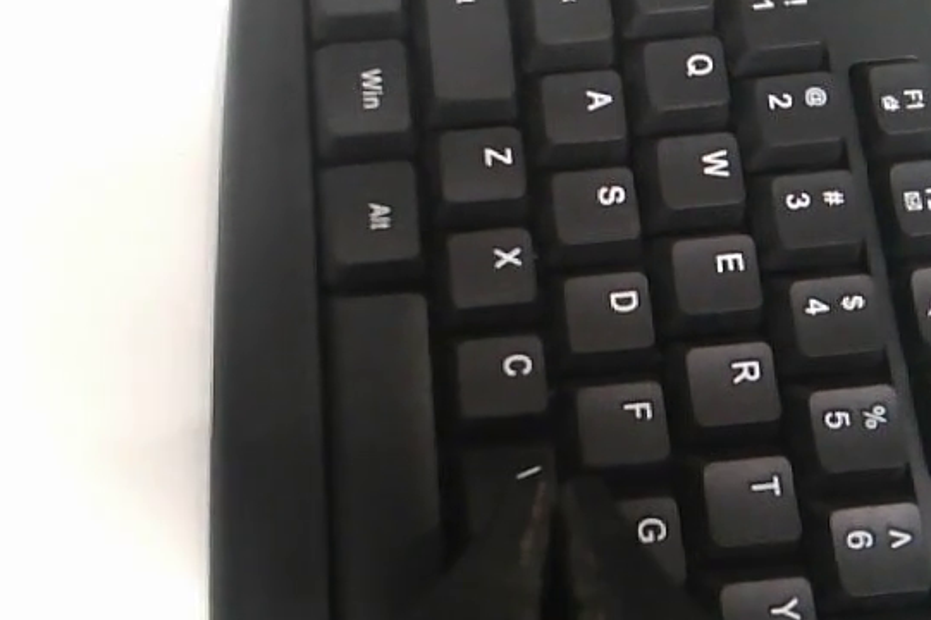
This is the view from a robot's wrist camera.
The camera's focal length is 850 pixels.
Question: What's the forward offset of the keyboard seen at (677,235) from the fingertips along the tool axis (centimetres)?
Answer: About 4.4cm.

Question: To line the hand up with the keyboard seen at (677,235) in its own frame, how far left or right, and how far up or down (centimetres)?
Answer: You'd move 2.2cm right and 4.0cm up.

